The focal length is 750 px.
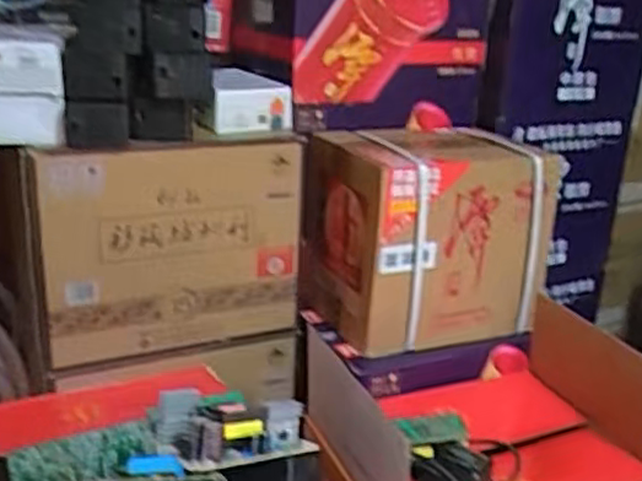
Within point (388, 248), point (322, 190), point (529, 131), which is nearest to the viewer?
point (388, 248)

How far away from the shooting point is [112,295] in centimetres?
107.4

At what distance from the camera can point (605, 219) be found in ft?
4.638

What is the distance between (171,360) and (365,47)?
559 mm

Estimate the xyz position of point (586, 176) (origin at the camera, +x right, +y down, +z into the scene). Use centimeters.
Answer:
(49.4, -12.0, 137.7)

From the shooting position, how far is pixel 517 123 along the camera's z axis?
1289mm

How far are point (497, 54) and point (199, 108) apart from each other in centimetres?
53.4

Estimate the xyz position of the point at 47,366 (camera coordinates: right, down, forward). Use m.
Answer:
(-0.373, 0.172, 1.030)

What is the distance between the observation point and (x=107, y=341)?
1.048 metres

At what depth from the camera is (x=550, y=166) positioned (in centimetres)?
110.7

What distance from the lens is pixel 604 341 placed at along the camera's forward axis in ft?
3.208

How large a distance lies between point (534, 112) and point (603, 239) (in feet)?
1.008

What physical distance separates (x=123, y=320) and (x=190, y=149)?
25.6cm

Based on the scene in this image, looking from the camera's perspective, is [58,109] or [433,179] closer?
[58,109]

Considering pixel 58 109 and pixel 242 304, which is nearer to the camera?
pixel 58 109

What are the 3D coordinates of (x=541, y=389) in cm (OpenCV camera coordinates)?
(32.8, 22.2, 109.9)

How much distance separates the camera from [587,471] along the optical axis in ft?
3.133

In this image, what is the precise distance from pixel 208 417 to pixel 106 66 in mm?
452

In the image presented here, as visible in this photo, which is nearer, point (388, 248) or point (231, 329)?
point (388, 248)

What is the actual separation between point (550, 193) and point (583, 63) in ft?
1.015

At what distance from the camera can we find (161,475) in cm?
67.5

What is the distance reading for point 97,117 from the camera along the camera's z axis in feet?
3.135

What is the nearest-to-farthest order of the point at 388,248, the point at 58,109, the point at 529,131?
the point at 58,109 → the point at 388,248 → the point at 529,131
